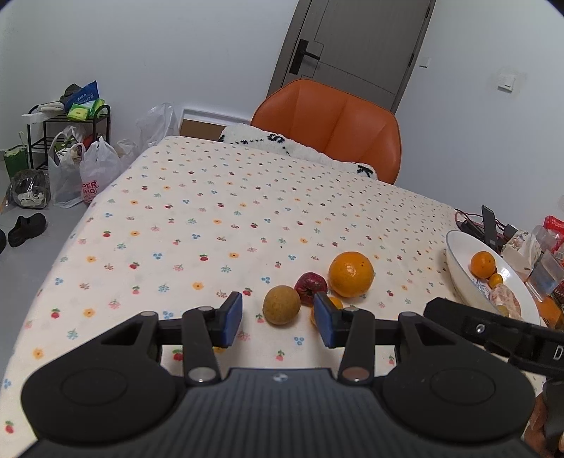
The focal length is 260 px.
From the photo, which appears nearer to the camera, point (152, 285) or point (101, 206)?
point (152, 285)

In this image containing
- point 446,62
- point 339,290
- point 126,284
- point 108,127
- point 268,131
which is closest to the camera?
point 126,284

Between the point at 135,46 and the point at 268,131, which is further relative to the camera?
the point at 135,46

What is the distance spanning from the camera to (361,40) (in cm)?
127.0

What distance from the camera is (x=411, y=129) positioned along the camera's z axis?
1427mm

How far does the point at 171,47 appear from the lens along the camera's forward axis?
116.7cm

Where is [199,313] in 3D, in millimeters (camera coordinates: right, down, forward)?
(-33, 32, 99)

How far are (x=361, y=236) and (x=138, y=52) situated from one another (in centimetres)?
168.8

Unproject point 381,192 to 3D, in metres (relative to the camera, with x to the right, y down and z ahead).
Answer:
(0.195, -0.082, 0.475)

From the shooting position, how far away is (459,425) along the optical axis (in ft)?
0.11

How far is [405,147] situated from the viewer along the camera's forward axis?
1484mm

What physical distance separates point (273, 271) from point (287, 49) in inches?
61.63

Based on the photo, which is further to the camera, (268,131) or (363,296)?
(268,131)

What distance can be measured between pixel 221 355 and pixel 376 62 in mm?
1849

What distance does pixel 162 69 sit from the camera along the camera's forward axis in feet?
4.08

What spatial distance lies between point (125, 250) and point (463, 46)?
1.77m

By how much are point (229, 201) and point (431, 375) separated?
0.860 feet

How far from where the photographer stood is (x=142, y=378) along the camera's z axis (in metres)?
0.05

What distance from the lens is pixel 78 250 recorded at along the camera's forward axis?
0.533 feet

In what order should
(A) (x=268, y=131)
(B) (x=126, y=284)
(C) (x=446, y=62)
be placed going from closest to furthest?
(B) (x=126, y=284) → (A) (x=268, y=131) → (C) (x=446, y=62)

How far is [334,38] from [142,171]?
1578mm

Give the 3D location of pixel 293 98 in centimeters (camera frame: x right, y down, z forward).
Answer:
(4.1, -43.4, 75.4)

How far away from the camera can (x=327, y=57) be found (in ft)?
4.39
